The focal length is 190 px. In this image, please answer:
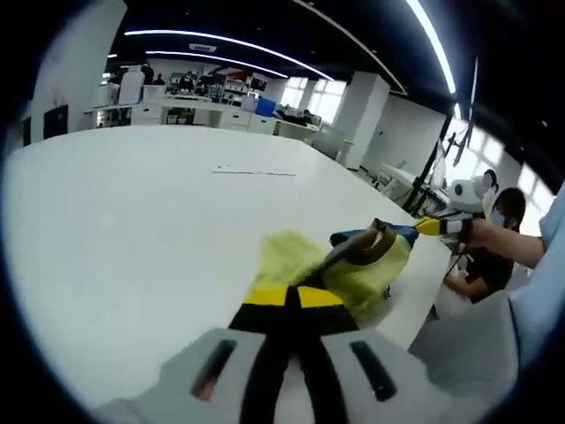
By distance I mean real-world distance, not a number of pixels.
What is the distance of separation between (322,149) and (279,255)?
112.81 inches

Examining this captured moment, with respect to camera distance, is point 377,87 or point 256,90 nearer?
point 377,87

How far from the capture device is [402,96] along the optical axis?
3.83 meters

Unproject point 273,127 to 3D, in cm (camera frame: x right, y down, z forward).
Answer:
(-24.6, -112.5, 248.1)

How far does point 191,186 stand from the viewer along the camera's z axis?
15.00 inches

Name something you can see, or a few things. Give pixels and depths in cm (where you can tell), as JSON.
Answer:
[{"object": "garment", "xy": [353, 265]}, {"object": "white table", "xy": [132, 230], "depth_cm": 22.0}]

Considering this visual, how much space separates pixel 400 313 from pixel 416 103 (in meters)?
5.48

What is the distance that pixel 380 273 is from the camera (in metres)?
0.20

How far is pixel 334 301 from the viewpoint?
0.292 feet

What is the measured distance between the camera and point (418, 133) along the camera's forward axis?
370.6cm

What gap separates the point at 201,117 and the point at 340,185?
467.3 centimetres

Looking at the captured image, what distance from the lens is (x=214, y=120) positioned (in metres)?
2.23

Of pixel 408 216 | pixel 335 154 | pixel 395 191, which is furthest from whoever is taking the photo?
pixel 335 154

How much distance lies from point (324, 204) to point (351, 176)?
0.47 meters

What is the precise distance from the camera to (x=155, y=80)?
355.9cm

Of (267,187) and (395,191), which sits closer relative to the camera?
(267,187)

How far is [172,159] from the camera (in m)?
0.47

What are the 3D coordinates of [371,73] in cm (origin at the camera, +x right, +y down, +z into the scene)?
(192.1, -316.1, 328.4)
